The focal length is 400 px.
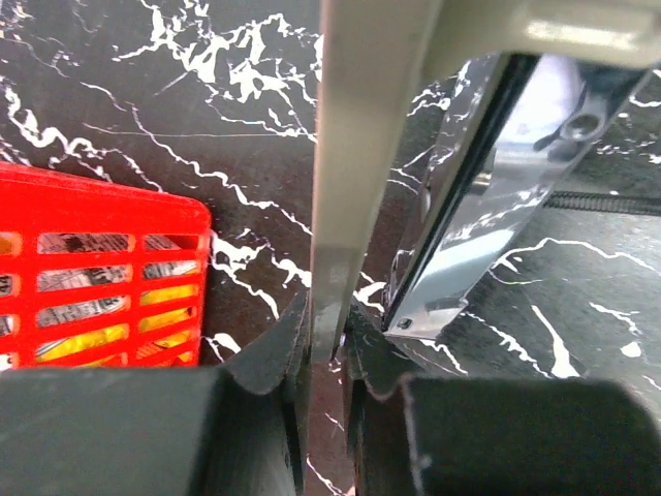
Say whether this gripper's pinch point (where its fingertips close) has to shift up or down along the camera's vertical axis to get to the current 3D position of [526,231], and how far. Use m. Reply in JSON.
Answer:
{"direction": "up", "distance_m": 0.028}

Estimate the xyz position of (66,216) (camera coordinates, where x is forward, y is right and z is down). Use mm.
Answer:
(156, -104, -14)

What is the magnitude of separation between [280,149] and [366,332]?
151mm

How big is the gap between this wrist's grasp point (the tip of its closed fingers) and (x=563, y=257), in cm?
10.3

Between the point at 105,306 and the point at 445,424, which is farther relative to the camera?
the point at 105,306

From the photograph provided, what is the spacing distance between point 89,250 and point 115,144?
0.501 ft

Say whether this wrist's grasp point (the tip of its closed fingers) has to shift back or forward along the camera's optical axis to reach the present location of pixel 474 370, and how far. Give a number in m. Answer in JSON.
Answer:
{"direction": "forward", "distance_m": 0.041}

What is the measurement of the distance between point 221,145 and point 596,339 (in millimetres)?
220

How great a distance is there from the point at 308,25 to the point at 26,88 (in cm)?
27.1

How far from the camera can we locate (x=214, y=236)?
255 millimetres

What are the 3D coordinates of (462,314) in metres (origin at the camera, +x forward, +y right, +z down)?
(0.191, 0.062, 0.030)

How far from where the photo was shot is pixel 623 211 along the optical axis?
159 millimetres

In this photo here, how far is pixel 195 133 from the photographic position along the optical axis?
25.4 cm

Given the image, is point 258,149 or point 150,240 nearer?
point 150,240

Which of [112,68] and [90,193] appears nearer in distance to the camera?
[90,193]

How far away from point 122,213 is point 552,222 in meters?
0.188

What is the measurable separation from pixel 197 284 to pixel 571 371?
0.197 metres

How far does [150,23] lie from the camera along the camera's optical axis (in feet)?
0.864

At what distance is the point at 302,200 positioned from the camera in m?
0.224

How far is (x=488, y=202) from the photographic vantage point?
103mm

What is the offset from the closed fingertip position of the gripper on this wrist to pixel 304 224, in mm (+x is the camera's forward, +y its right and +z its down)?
(76, -14, -34)

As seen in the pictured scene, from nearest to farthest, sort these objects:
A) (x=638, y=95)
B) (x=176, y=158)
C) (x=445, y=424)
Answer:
(x=445, y=424) < (x=638, y=95) < (x=176, y=158)

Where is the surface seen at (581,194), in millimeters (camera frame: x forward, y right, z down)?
(164, 103, -23)

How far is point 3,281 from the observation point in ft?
0.480

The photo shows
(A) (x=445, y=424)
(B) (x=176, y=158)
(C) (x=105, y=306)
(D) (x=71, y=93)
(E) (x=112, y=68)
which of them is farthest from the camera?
(D) (x=71, y=93)

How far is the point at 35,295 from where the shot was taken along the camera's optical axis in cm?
15.0

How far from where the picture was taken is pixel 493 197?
0.332 ft
